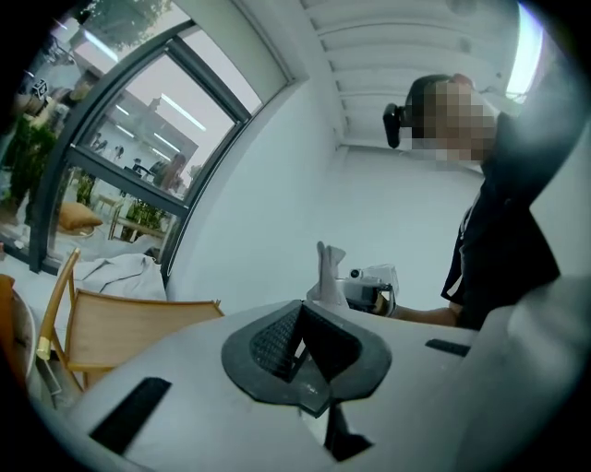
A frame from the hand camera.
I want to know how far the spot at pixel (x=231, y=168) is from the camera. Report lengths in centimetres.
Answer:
About 72.8 cm.
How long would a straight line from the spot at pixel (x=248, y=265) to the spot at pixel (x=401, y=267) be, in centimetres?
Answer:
The distance is about 132.0 cm.
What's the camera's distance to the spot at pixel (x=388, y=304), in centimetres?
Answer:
Estimated at 20.5 cm.
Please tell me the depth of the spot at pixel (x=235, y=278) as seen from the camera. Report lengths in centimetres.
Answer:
It's 93.0 cm away.
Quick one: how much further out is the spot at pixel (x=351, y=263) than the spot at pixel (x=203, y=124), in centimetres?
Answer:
Around 61.0 cm, I think.
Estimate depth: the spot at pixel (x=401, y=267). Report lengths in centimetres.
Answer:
109.0 cm.
